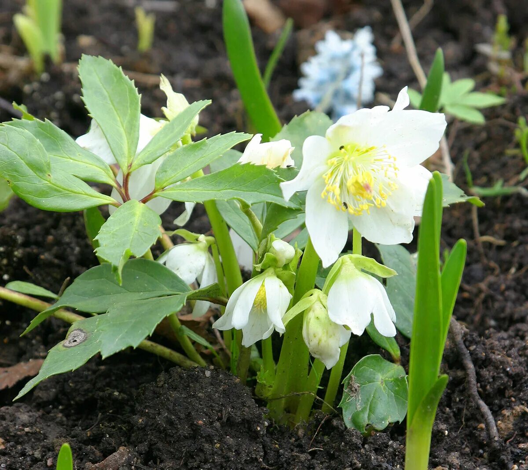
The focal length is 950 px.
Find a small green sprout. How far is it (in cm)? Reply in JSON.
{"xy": [460, 99], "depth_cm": 56.3}
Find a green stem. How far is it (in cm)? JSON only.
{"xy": [345, 347], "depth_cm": 35.5}
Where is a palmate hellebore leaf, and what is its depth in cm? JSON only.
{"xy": [114, 293], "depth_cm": 34.3}
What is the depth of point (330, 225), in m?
0.336
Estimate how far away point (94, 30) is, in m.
0.710
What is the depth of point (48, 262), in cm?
45.1
